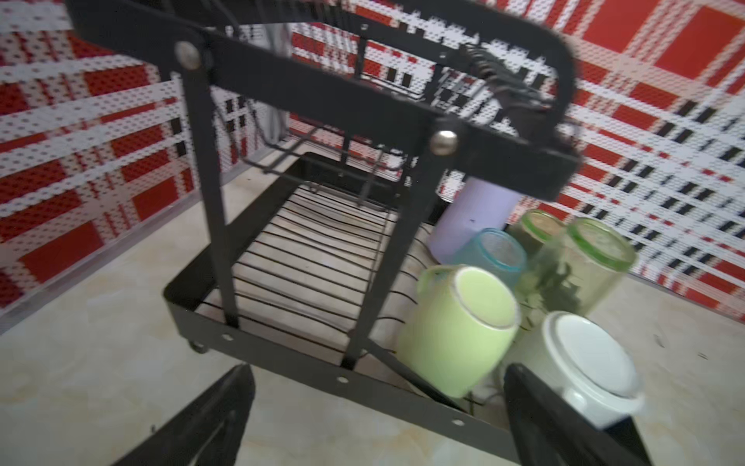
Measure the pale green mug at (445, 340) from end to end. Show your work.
Actual size ≈ 10.4 cm
Edge pixels: (421, 377), (490, 273)
Size in pixels = sqrt((490 - 421)^2 + (377 - 273)^2) = 125 px
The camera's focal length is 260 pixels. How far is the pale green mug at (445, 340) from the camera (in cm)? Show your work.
Depth = focal length * actual size / size in pixels = 260 * 10.4 / 125 = 21.6 cm
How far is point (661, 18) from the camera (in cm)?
36.9
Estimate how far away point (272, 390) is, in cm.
23.7
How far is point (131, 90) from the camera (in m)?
0.308
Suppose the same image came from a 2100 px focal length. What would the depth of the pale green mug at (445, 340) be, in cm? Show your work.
Depth = focal length * actual size / size in pixels = 2100 * 10.4 / 125 = 174.7 cm
